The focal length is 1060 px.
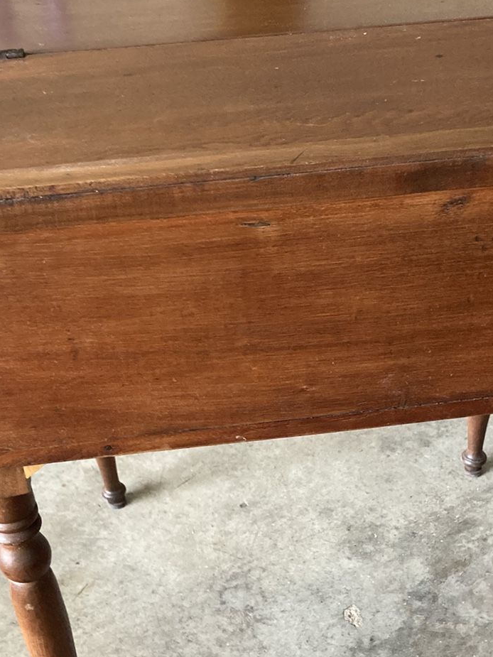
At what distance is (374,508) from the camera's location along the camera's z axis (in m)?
1.86

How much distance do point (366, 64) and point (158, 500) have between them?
1.04m

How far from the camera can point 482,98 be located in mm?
1025

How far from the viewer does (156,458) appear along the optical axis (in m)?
2.05

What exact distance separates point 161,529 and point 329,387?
93 centimetres

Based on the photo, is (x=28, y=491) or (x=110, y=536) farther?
(x=110, y=536)

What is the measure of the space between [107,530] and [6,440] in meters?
0.91

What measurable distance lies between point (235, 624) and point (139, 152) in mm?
945

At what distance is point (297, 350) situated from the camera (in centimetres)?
99

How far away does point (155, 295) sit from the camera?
0.94 m

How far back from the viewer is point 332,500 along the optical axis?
74.4 inches

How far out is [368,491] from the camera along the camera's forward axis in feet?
6.25

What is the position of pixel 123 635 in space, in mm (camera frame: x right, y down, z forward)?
(-197, 487, 1663)

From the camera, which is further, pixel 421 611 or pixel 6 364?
pixel 421 611

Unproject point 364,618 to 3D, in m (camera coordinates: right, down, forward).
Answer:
(0.19, 0.46, 1.65)

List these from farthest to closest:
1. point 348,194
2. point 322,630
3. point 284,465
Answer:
point 284,465
point 322,630
point 348,194

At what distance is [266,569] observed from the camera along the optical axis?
1.76 meters

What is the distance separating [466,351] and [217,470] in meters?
1.05

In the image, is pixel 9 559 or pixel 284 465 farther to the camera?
pixel 284 465

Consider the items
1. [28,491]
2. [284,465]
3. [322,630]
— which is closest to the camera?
[28,491]

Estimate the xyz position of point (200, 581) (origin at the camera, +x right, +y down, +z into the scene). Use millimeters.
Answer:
(-77, 420, 1742)

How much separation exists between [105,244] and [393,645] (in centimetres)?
95

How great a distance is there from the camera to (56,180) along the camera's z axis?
0.89m
